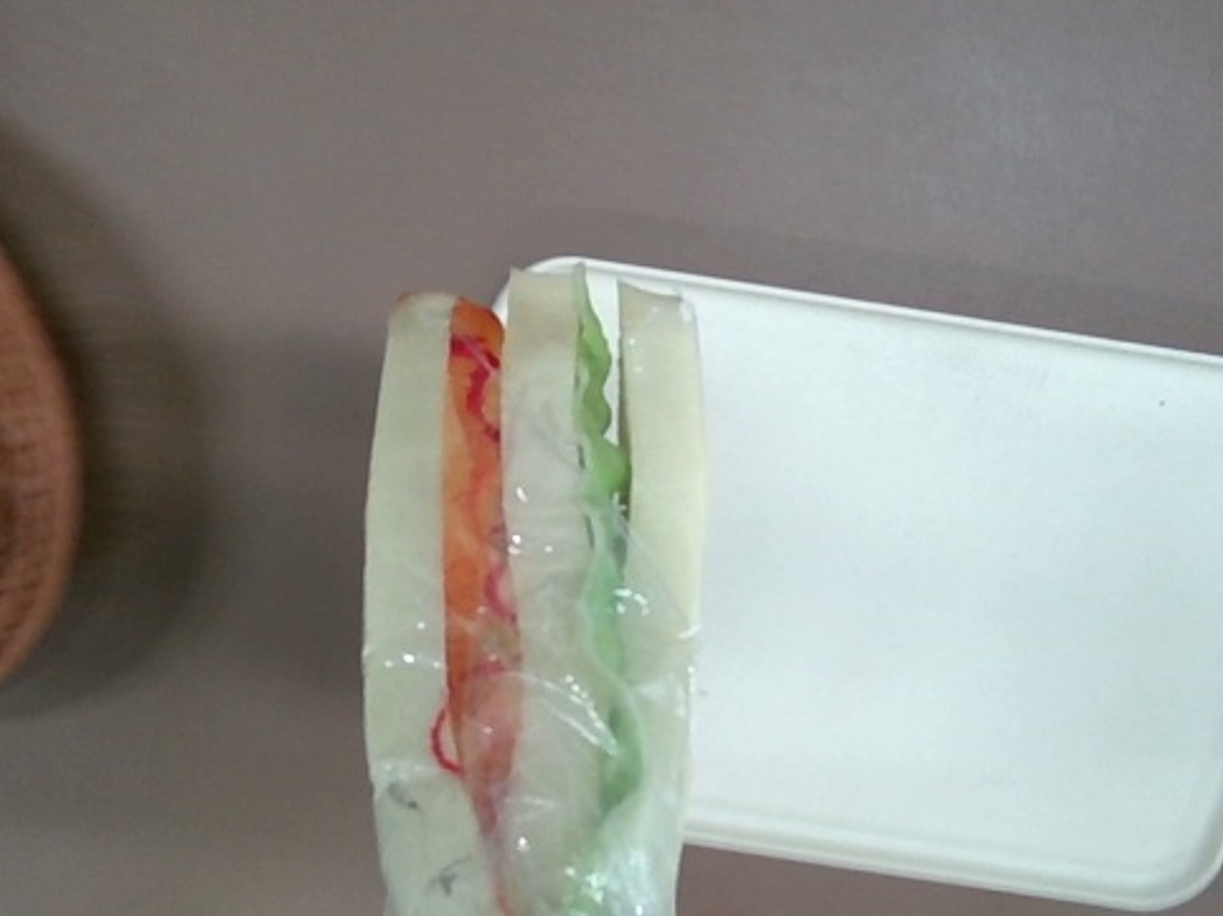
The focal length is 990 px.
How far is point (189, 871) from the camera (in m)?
0.54
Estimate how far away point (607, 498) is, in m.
0.15
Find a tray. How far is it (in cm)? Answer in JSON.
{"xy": [1028, 628], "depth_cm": 45.2}
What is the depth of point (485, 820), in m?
0.13
